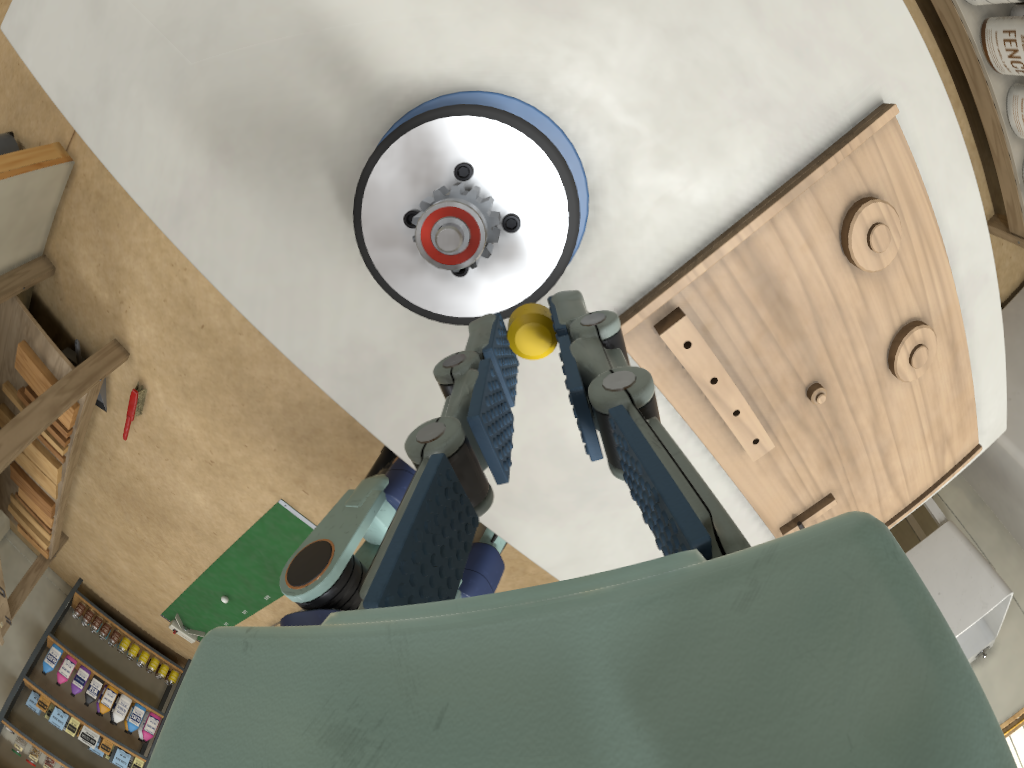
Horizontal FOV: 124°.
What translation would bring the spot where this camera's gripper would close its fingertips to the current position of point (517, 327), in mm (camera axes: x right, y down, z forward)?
(-6, -10, 9)

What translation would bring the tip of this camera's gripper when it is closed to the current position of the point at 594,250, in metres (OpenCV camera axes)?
(0.050, -0.082, 0.150)

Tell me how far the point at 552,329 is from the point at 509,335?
1.7 cm

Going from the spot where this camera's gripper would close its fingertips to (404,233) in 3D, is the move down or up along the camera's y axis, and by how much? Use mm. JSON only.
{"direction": "up", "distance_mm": 70}

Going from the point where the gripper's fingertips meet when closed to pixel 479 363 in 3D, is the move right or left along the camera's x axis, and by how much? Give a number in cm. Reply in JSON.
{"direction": "left", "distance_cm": 1.8}

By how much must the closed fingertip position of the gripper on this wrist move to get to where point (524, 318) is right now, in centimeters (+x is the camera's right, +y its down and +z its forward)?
(-0.3, -1.4, 0.8)

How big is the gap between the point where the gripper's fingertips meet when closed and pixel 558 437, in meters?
0.24

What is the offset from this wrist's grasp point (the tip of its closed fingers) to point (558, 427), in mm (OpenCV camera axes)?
(31, 47, 224)

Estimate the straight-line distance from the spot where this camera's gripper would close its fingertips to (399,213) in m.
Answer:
0.13

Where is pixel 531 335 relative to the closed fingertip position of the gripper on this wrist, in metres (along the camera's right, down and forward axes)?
(0.000, -0.007, 0.010)

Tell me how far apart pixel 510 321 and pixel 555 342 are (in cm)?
1.9

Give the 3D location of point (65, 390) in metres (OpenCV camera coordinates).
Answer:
(-1.416, 0.021, 1.032)

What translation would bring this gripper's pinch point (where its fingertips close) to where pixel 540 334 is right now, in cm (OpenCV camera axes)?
(0.3, -0.8, 0.9)

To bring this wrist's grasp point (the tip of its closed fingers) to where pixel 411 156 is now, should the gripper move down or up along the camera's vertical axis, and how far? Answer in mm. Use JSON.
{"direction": "up", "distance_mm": 107}

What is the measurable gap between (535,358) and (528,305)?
0.069 feet

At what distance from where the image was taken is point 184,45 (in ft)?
0.77

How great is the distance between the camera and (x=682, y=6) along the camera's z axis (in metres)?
0.23

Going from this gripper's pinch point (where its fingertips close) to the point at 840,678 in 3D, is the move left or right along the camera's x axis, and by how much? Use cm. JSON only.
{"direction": "right", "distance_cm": 1.9}

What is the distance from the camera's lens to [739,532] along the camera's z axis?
0.07 metres

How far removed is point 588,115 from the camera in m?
0.27
